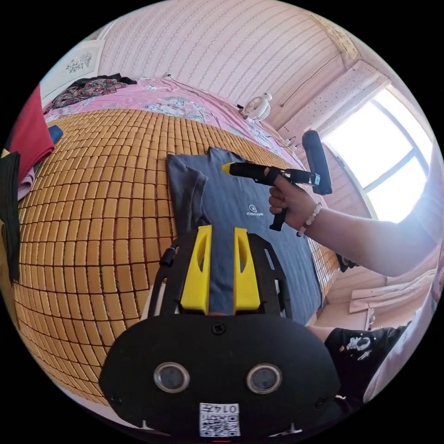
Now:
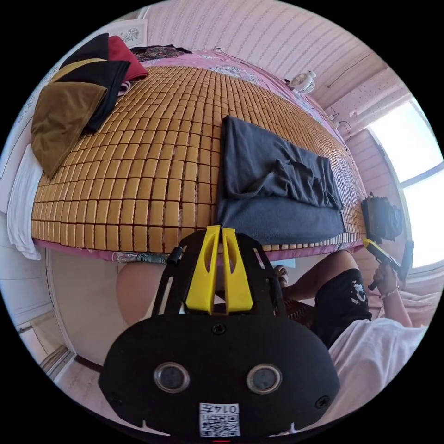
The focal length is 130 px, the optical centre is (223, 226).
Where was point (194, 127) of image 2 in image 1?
[106, 277]
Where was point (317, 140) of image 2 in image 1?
hidden
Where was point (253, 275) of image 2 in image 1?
on the gripper
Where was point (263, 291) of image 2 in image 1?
on the gripper
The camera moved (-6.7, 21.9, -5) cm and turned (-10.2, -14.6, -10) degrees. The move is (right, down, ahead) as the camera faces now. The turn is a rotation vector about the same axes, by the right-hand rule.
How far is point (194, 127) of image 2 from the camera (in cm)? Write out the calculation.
In image 1: (106, 277)
Lens distortion: too large to triangulate
Depth ≈ 21.7 cm
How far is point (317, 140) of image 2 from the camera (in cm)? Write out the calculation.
In image 1: hidden, so can't triangulate
Depth ≈ 43.4 cm
